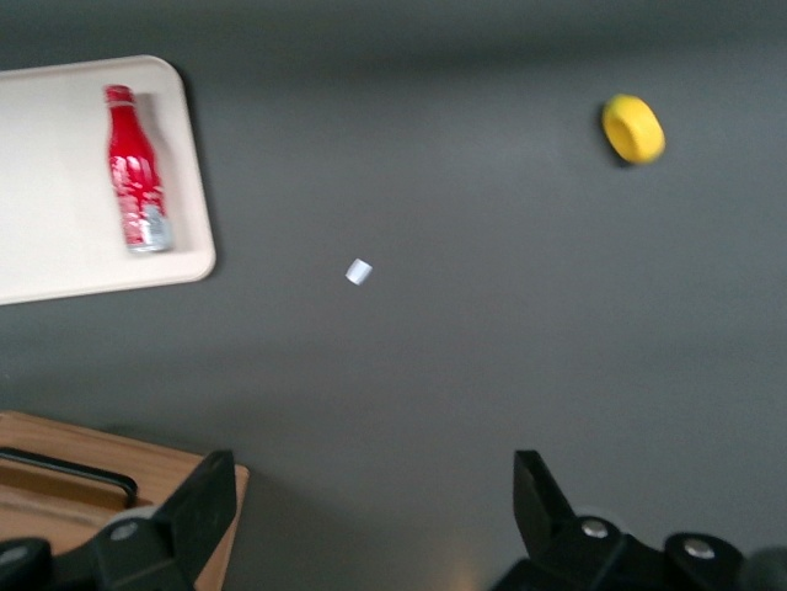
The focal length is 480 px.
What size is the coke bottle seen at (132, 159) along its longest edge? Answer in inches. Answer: Approximately 7.6 inches.
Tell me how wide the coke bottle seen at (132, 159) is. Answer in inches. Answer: Approximately 2.0 inches.
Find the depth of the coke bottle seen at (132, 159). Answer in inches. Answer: Approximately 21.5 inches.
